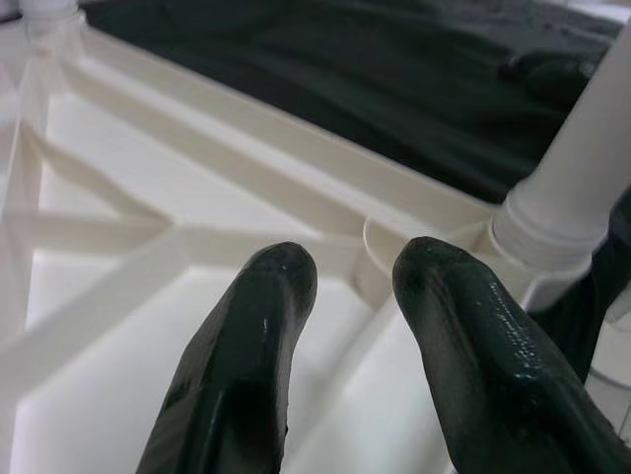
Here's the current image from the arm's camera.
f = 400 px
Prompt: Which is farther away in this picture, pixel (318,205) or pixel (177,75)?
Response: Pixel (177,75)

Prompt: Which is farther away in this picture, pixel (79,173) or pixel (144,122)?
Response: Pixel (144,122)

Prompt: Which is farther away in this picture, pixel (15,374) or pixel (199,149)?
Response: Pixel (199,149)

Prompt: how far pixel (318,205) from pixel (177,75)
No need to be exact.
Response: 15 centimetres

